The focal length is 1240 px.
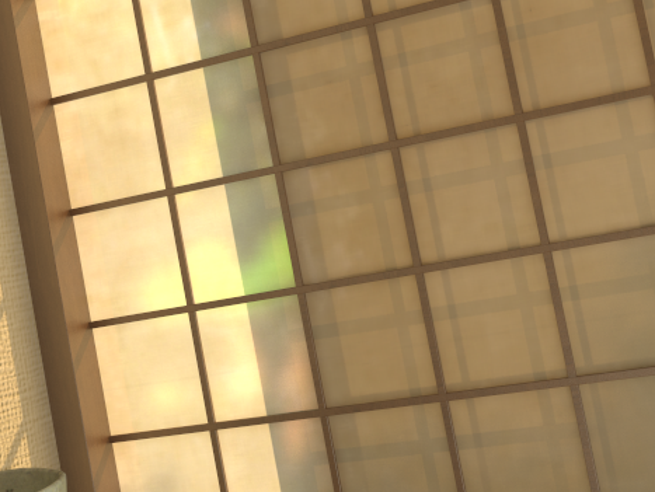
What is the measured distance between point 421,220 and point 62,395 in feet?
2.83

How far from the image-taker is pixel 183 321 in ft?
8.70

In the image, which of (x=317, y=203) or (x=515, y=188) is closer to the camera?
(x=515, y=188)

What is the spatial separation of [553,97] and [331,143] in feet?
1.49

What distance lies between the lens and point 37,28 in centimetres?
272

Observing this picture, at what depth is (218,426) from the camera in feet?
8.64

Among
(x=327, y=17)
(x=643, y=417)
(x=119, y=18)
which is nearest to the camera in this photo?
(x=643, y=417)

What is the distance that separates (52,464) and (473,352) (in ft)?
3.04

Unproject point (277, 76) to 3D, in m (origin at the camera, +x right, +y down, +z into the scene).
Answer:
(-0.10, -0.35, 2.53)

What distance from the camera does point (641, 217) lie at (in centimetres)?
228

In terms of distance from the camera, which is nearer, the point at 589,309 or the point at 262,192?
the point at 589,309

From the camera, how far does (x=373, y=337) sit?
250 cm

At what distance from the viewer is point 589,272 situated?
7.64ft

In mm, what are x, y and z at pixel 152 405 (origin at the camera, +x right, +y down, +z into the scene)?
(-376, 340, 2697)

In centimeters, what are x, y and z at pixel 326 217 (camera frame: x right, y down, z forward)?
(0, -6, 251)

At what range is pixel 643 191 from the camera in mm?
2279

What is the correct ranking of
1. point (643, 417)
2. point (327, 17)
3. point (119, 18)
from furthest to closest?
point (119, 18)
point (327, 17)
point (643, 417)

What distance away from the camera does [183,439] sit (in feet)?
8.78

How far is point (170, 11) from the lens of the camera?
2.60 metres

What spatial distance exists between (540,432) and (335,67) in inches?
31.8

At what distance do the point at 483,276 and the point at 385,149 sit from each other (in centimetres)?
31

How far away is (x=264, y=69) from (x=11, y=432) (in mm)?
898
